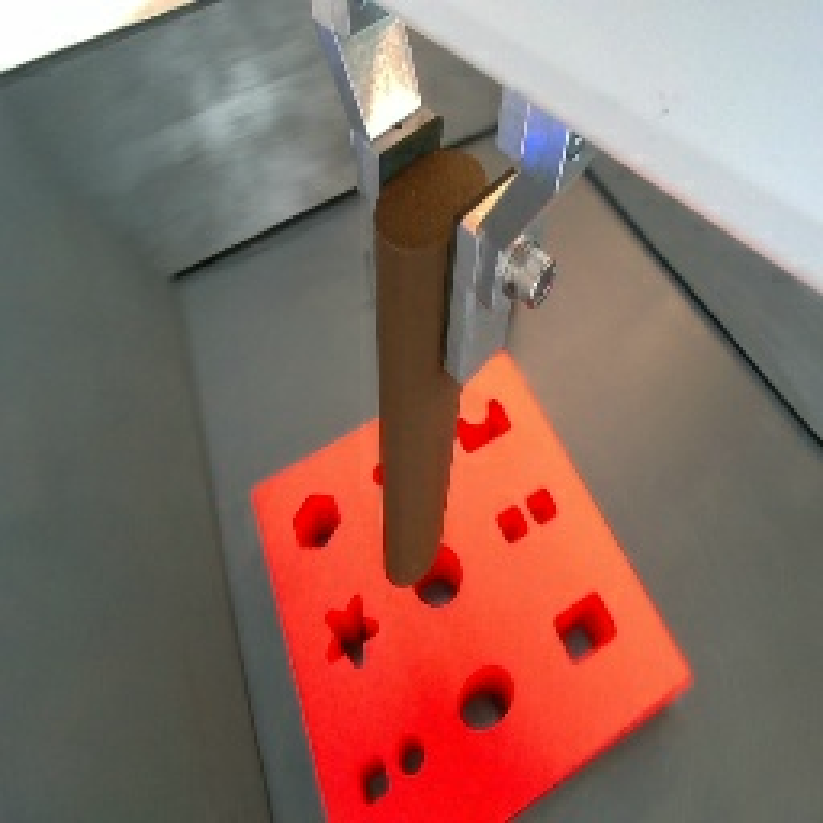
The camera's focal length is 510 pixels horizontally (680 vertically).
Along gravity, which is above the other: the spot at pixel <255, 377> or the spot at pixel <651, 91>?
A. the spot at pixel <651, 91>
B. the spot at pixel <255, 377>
A.
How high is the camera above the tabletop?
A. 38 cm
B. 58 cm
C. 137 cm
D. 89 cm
A.
